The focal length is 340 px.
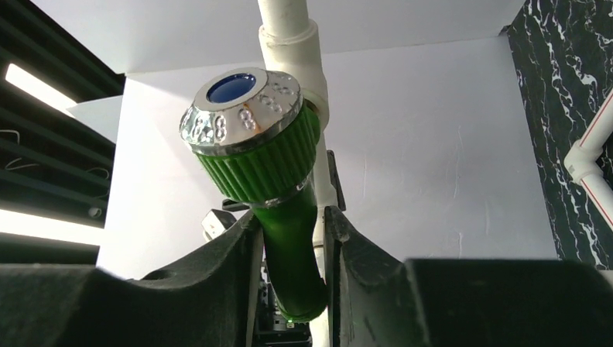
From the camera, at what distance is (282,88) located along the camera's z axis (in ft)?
0.367

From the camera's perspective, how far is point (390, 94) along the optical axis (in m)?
0.771

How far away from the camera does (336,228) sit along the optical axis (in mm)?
116

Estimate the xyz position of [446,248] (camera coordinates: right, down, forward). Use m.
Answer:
(0.280, 0.149, 0.663)

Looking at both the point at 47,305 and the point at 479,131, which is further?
the point at 479,131

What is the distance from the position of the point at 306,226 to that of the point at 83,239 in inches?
107.82

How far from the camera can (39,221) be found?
6.764 ft

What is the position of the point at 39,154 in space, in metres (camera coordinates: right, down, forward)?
(-1.676, -0.119, 2.107)

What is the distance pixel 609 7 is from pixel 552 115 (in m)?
0.180

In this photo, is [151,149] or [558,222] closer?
[558,222]

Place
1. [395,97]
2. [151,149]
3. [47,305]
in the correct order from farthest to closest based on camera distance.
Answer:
[151,149] → [395,97] → [47,305]

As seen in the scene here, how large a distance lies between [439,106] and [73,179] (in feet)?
8.158

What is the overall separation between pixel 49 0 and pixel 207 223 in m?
0.619

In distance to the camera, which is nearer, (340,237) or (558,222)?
(340,237)

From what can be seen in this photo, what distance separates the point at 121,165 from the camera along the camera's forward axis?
0.833 metres

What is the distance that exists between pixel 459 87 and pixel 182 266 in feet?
2.626

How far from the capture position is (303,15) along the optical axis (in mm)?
168

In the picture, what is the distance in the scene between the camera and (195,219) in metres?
0.764

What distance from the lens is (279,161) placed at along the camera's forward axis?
4.29 inches

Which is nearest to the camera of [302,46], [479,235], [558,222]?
[302,46]

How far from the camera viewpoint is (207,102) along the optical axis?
0.366 ft

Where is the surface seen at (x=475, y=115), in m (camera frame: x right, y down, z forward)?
(0.373, -0.127, 0.730)

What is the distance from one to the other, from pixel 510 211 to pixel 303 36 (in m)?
0.658
